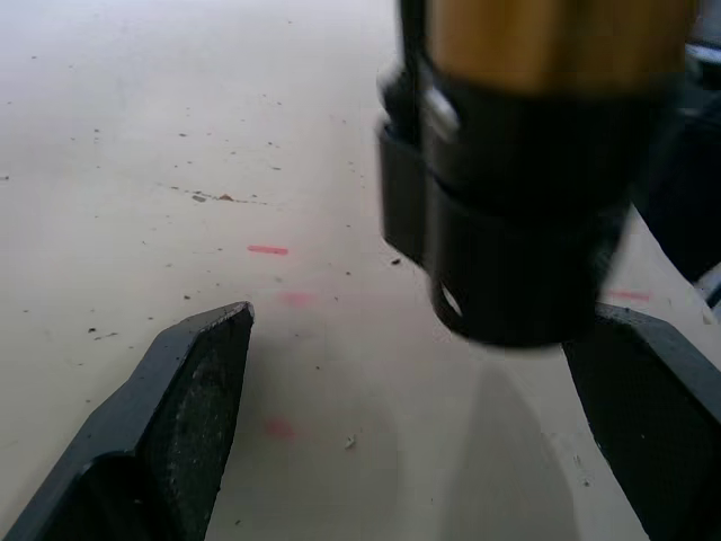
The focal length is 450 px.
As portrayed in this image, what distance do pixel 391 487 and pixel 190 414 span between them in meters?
0.043

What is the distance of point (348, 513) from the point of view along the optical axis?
8.2 centimetres

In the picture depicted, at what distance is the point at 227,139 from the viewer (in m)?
0.166

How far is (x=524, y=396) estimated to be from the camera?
10.5 cm

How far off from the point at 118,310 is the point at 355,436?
0.211 feet

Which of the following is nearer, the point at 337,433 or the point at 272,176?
the point at 337,433

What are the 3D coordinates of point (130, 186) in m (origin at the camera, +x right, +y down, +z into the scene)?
(-0.074, -0.027, 0.140)

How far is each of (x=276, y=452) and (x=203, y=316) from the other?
0.031 metres

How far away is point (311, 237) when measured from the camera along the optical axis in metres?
0.134

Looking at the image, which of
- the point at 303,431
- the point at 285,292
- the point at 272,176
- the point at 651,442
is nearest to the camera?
the point at 651,442

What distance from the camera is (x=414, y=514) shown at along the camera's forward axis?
8.4cm

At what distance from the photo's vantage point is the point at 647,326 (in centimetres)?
7.5

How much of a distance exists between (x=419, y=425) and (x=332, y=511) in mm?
26

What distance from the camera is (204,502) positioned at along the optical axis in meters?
0.071

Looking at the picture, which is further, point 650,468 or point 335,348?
point 335,348

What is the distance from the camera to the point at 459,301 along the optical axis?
0.066 m

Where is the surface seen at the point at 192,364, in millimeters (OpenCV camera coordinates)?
(-26, 14, 68)

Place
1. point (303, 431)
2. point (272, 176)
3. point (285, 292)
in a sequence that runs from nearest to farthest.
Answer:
point (303, 431) < point (285, 292) < point (272, 176)

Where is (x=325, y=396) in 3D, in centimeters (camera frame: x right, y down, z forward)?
(-0.8, 2.8, 9.7)

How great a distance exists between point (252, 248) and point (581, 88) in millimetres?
100

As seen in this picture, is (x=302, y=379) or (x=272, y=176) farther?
(x=272, y=176)

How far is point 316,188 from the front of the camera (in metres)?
0.151

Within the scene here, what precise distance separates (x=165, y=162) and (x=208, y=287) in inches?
2.43
